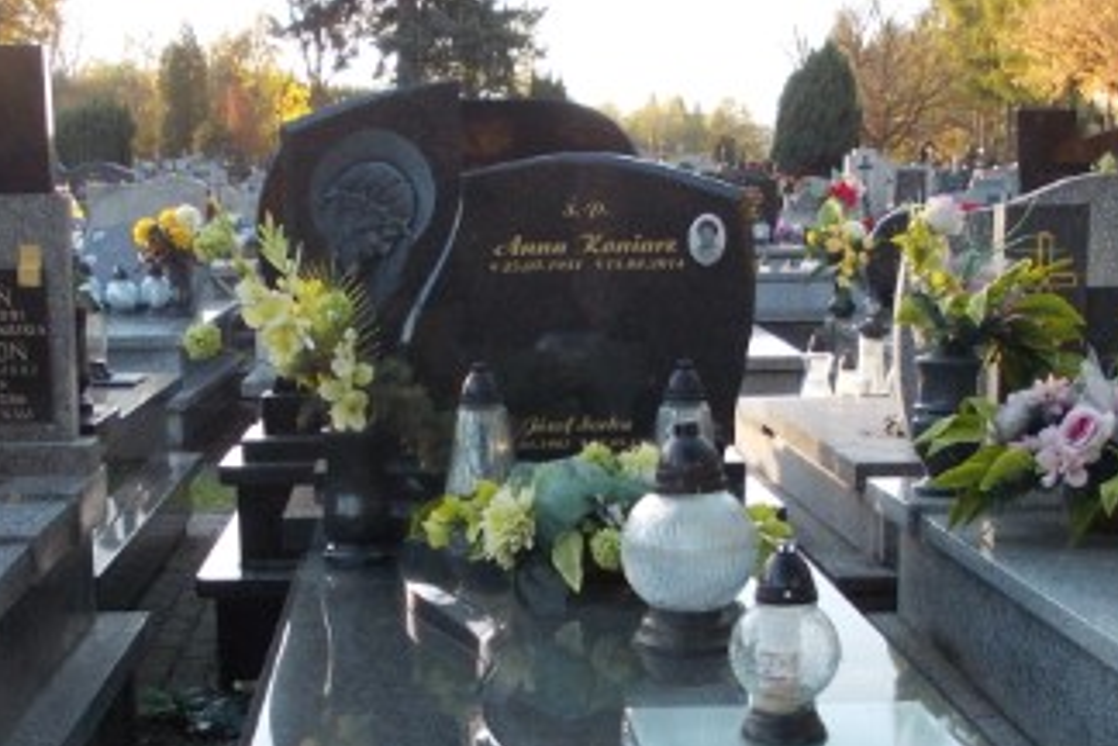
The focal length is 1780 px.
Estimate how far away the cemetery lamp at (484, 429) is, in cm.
352.3
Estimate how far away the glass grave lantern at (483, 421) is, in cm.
352.3
